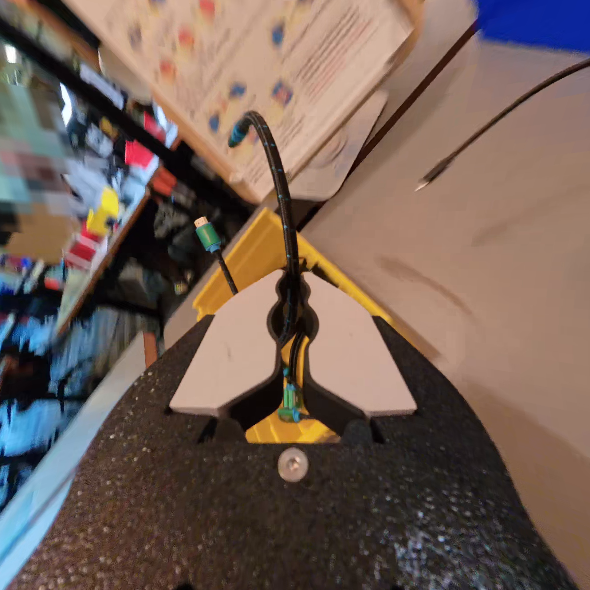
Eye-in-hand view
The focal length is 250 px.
Which one's nearer, pixel (x=204, y=385) or the blue-ended plug located at (x=236, y=135)? Answer in a sentence.
Answer:
Pixel (x=204, y=385) is the nearer one.
Which one's nearer, pixel (x=182, y=357) or pixel (x=553, y=352)? Answer in a sentence.
Answer:
Pixel (x=182, y=357) is the nearer one.
Which one's nearer, pixel (x=42, y=317) or pixel (x=119, y=242)? Answer in a sentence.
Answer:
Pixel (x=119, y=242) is the nearer one.
Which one's nearer, pixel (x=200, y=191) or pixel (x=142, y=357)? Answer in a sentence.
Answer:
Pixel (x=142, y=357) is the nearer one.
Give the 3D distance separating the blue-ended plug located at (x=236, y=135) and pixel (x=204, y=385). Tell me briefly.
Answer:
approx 0.166 m
Q: distance between pixel (x=182, y=357) and pixel (x=119, y=242)? Tell me briefly.
Answer:
Close to 1.729 m.
